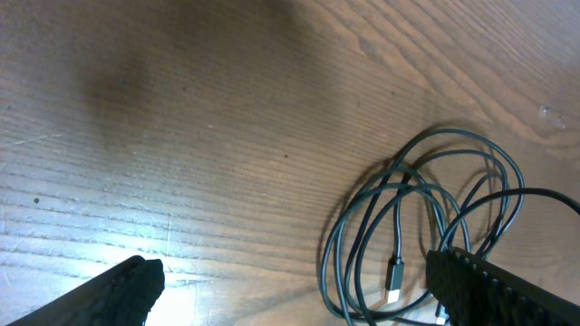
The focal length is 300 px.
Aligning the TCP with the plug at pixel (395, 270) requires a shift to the right.
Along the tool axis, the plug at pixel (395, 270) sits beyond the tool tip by 13 centimeters.
